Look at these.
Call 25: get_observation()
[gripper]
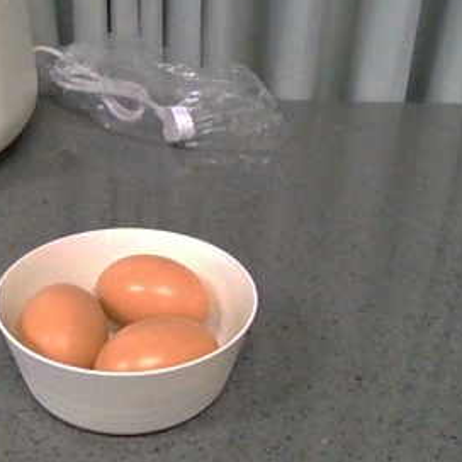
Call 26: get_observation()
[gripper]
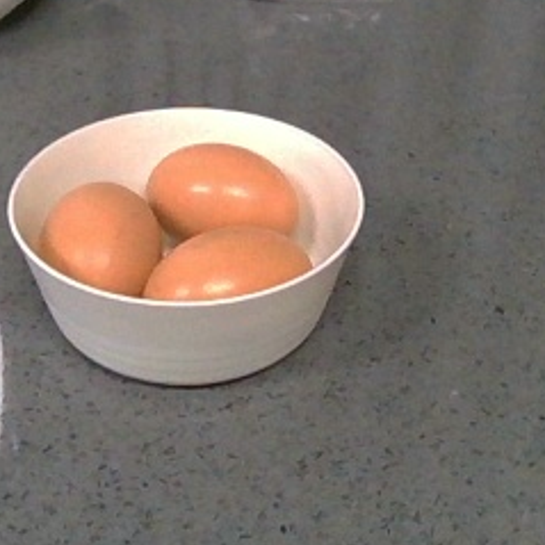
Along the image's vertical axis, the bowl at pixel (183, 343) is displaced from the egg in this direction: down.
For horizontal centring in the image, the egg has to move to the right.
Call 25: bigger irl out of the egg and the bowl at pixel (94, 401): the bowl
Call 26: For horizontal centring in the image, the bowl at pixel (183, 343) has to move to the right.
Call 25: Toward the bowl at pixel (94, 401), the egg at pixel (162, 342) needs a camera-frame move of 0.028 metres to the left, 0.023 metres down and 0.007 metres back.
